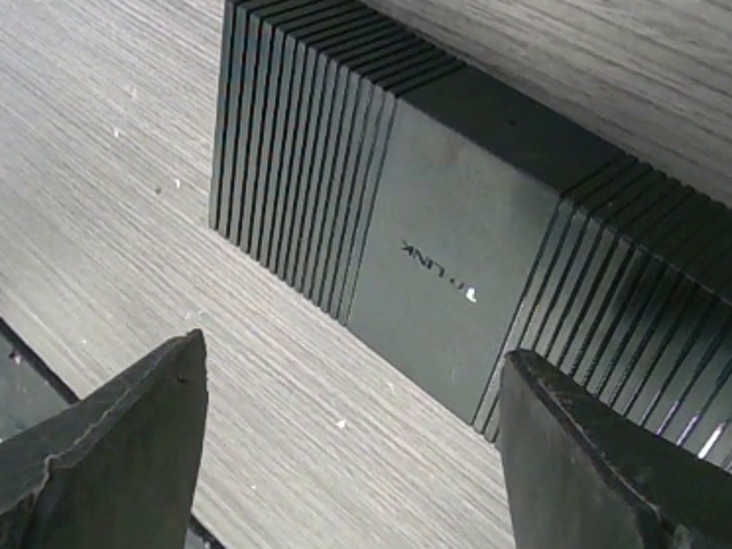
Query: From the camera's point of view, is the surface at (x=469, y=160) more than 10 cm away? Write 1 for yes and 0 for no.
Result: 1
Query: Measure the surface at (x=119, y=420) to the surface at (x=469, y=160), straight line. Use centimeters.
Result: 8.5 cm
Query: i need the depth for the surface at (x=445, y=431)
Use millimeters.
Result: 239 mm.
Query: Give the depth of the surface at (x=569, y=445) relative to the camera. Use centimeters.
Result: Its depth is about 9.6 cm.
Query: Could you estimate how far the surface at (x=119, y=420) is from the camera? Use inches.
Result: Close to 4.0 in.
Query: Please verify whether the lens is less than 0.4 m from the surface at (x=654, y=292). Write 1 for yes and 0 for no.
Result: 1
